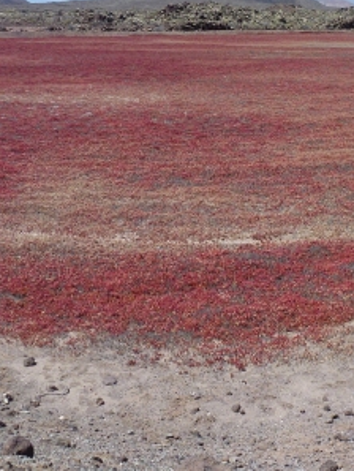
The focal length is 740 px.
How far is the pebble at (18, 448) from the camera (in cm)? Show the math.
Edge pixels: (2, 448), (34, 448)
Physical span ≈ 24.5 cm
Apparent span = 34 − 2 = 32 px
Distance = focal length × physical span / apparent span = 740 × 24.5 / 32 = 566.6 cm
